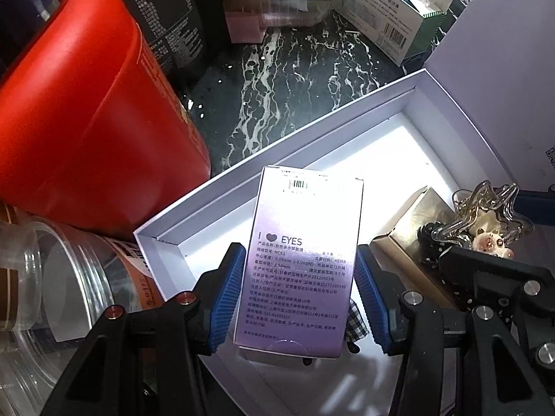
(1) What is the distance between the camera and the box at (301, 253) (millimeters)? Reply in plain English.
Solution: From the lens, the box at (301, 253) is about 110 millimeters away.
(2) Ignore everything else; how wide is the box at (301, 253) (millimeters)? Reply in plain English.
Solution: To fit around the box at (301, 253), the fingers should spread 48 millimeters.
